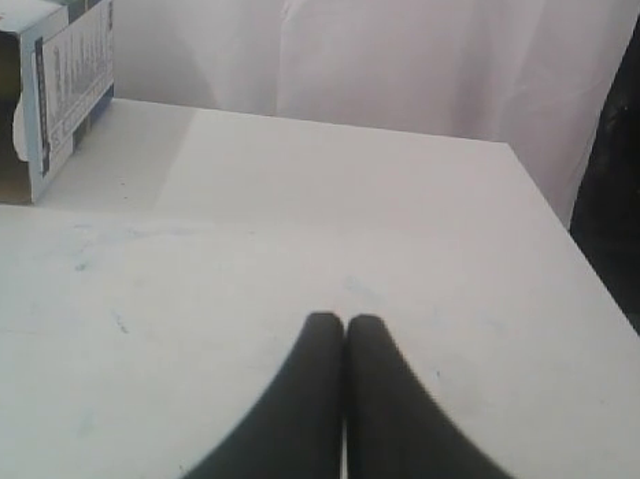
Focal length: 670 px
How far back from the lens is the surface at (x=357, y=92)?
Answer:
82.8 centimeters, roughly.
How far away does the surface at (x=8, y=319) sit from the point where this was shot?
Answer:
I'd estimate 42.4 centimeters.
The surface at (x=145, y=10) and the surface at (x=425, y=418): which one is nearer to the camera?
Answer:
That's the surface at (x=425, y=418).
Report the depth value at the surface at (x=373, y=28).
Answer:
It's about 78.7 centimeters away.
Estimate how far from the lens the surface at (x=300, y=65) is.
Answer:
Roughly 80.6 centimeters from the viewpoint.
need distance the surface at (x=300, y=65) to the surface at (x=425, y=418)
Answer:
The distance is about 76.1 centimeters.
